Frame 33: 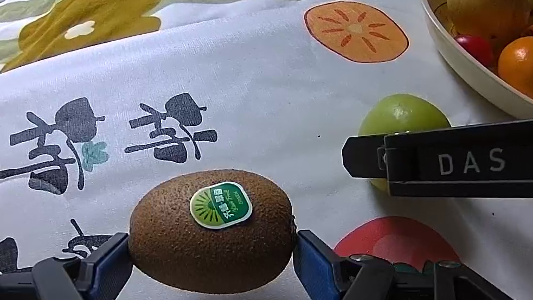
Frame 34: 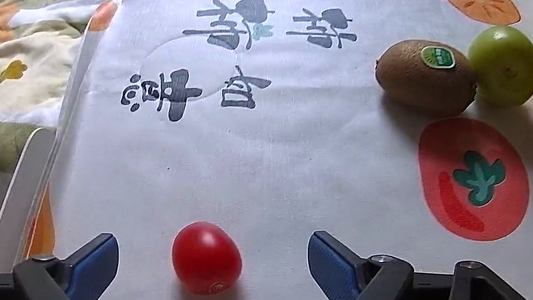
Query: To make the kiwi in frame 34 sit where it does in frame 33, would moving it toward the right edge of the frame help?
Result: No
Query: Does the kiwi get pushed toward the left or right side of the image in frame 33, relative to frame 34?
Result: Left
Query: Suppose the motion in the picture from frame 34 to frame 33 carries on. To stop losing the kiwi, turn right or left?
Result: Left
